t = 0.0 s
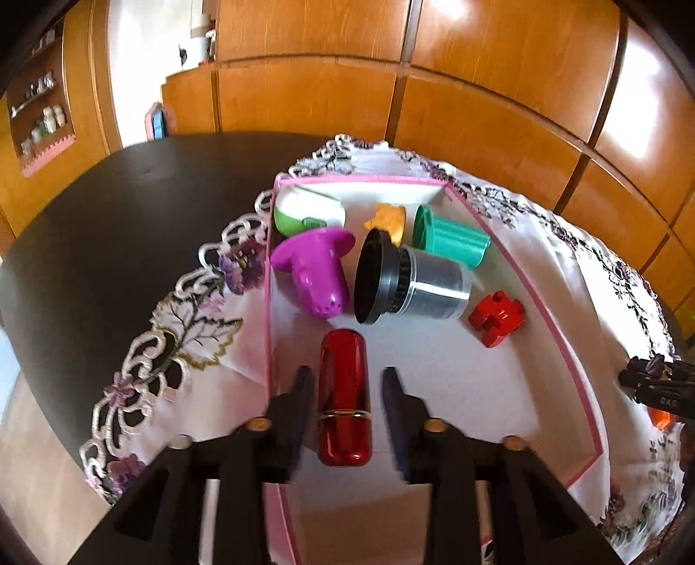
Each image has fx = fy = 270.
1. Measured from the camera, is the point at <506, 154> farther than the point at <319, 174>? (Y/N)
Y
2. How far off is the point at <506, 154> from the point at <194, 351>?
It's about 54.6 centimeters.
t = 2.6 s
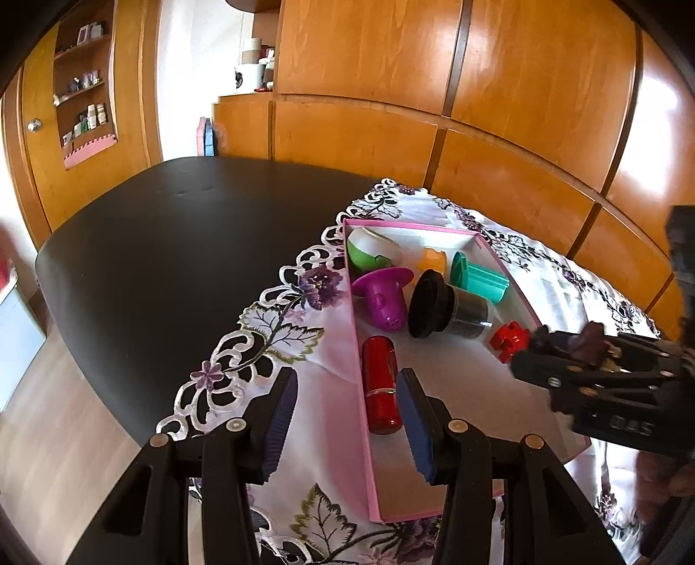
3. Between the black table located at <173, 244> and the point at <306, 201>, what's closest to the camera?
Pretty sure it's the black table located at <173, 244>.
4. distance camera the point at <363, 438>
14.3 centimeters or so.
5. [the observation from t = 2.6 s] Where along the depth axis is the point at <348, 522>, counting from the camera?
The camera is 12.4 centimeters from the point at <348, 522>.
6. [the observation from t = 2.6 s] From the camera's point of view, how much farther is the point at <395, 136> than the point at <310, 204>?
By about 6.3 centimeters.
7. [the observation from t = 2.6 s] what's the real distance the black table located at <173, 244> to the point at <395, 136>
I get 45.1 centimeters.
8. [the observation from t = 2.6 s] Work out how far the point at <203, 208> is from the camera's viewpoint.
Maybe 37.3 centimeters.
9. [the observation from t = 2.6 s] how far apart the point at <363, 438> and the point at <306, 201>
My estimate is 36.3 centimeters.
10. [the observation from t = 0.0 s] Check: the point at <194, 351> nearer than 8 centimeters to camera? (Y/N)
N
